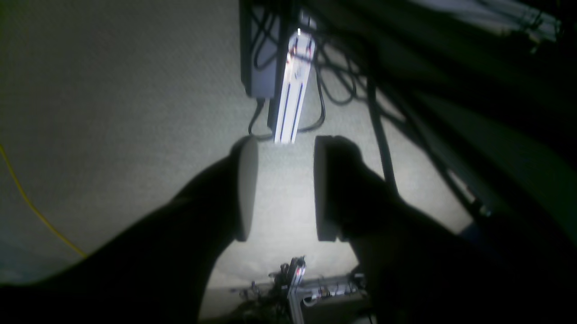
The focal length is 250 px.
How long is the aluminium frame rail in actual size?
about 282 mm
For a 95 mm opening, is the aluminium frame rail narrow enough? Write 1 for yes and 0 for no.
1
